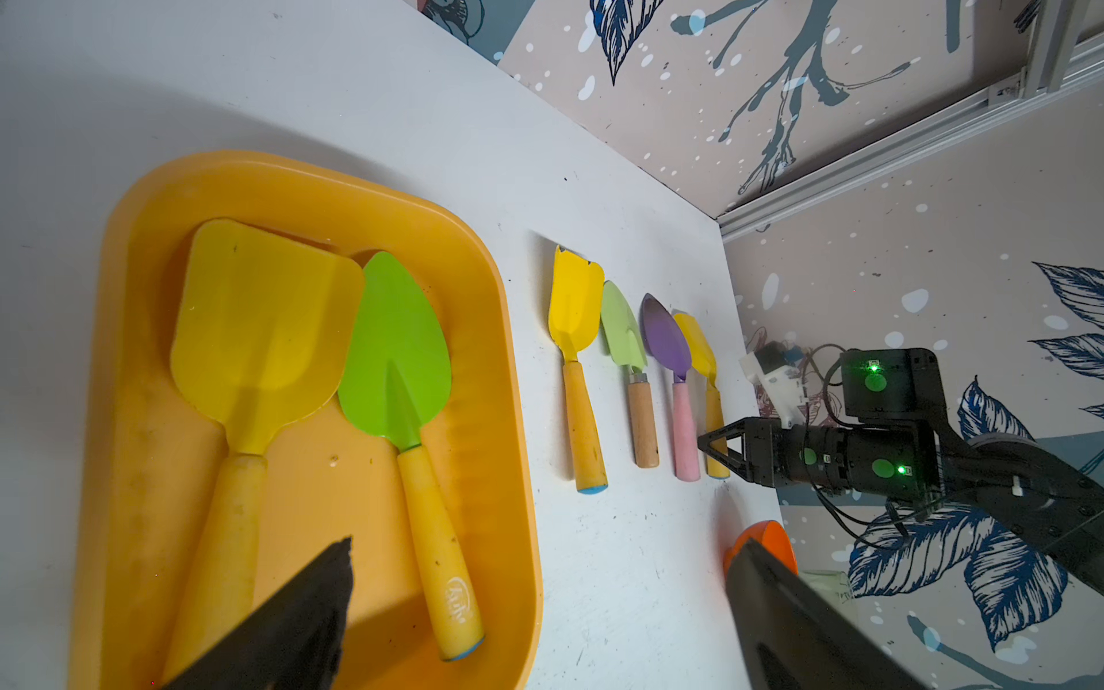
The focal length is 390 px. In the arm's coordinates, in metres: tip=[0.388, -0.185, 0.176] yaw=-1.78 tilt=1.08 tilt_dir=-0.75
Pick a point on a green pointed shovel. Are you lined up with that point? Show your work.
Green pointed shovel: at (395, 357)
Where the gripper would land if lowered straight down: (336, 531)
Offset right in the picture ~ 0.012 m
Offset up in the picture ~ 0.087 m
Picture right, in the arm's axes = (cos(yaw), sin(yaw)) = (cos(-1.78), sin(-1.78)) = (-0.208, -0.978)
Picture up, in the arm's axes = (-sin(yaw), cos(yaw)) = (0.978, -0.208)
Move = offset right * picture right + offset up * picture up = 0.012 * (-0.208, -0.978) + 0.087 * (0.978, -0.208) = (0.083, -0.030) m
New position = tip + move = (0.388, -0.185) + (0.083, -0.030) = (0.471, -0.215) m
Length of the move = sqrt(0.083**2 + (-0.030)**2) = 0.088 m
Lined up (within 0.02 m)? 0.088 >= 0.02, so no
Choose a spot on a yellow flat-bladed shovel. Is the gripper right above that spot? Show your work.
Yellow flat-bladed shovel: at (263, 334)
Where the gripper would land if lowered straight down: (336, 531)
Offset right in the picture ~ -0.053 m
Offset up in the picture ~ 0.082 m
Picture right, in the arm's axes = (cos(yaw), sin(yaw)) = (cos(-1.78), sin(-1.78)) = (-0.208, -0.978)
Picture up, in the arm's axes = (-sin(yaw), cos(yaw)) = (0.978, -0.208)
Move = offset right * picture right + offset up * picture up = -0.053 * (-0.208, -0.978) + 0.082 * (0.978, -0.208) = (0.091, 0.035) m
New position = tip + move = (0.388, -0.185) + (0.091, 0.035) = (0.479, -0.150) m
Length of the move = sqrt(0.091**2 + 0.035**2) = 0.097 m
Lined up (within 0.02 m)? 0.097 >= 0.02, so no
